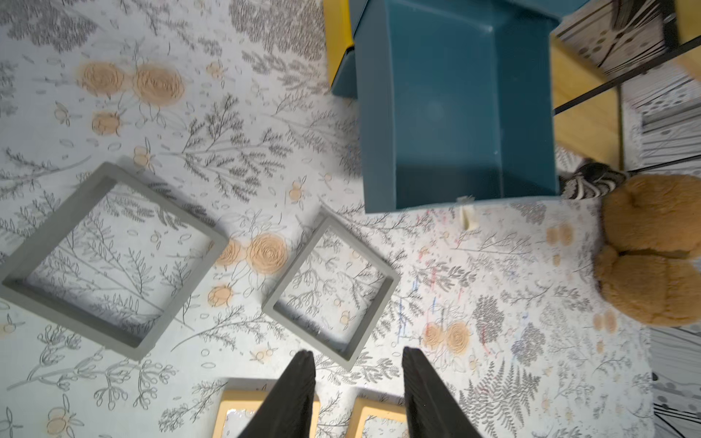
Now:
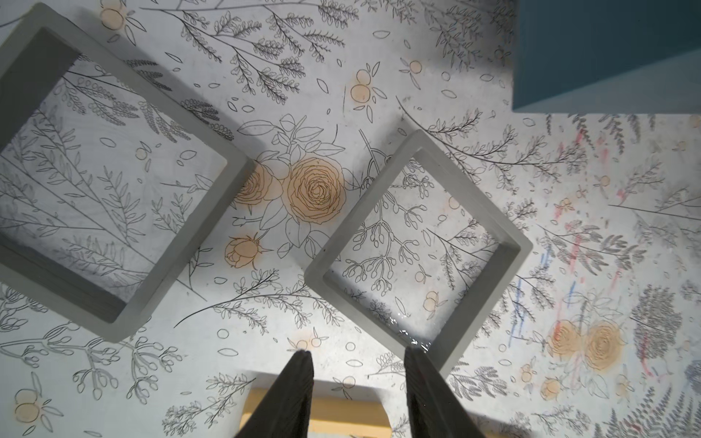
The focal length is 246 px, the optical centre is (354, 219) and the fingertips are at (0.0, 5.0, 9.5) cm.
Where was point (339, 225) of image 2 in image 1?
[283, 273]
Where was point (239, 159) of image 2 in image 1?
[219, 237]
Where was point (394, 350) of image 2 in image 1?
[324, 353]
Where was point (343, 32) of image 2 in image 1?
[283, 160]
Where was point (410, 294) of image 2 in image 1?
[331, 314]
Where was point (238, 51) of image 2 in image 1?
[220, 174]
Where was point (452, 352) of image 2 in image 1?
[355, 351]
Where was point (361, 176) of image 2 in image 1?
[297, 242]
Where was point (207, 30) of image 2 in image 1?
[200, 164]
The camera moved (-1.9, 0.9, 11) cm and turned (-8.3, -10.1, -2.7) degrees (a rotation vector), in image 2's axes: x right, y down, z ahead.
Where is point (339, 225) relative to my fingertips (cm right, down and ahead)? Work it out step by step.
Match in image 1: (283, 273)
Lens distortion: small
Corrected for the turn = (283, 273) rotated by (8.3, 10.1, 2.7) degrees = (328, 233)
Parallax in x = 328 - 339 = -11 px
Pixels from centre = 328 - 354 = -26 px
Depth = (focal length · move right - pixels from centre · move ahead) / parallax = (246 · (-1.9) - (-26) · 11) / (-11) = (-467.4 - (-286)) / (-11) = -181.4 / (-11) = 16.5 cm
Right of the camera = (x - centre x) · depth / focal length = (339 - 354) · 16.5 / 246 = -1.0 cm
Down from the camera = (y - centre y) · depth / focal length = (225 - 219) · 16.5 / 246 = 0.4 cm
From the fingertips = (right, down, depth) - fingertips = (-1.0, 0.4, 16.5) - (0.0, 5.0, 9.5) = (-1.0, -4.6, 7.0) cm
Would closing now pinch that exact spot? no
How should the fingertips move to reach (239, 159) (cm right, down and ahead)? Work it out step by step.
Match in image 1: (219, 237)
Lens distortion: small, but non-square pixels can throw off triangulation
Depth ≈ 12.8 cm
Right of the camera ≈ -6.0 cm
Down from the camera ≈ -2.9 cm
From the fingertips = (right, down, depth) - fingertips = (-6.0, -2.9, 12.8) - (0.0, 5.0, 9.5) = (-6.0, -7.9, 3.3) cm
Would closing now pinch that exact spot? no
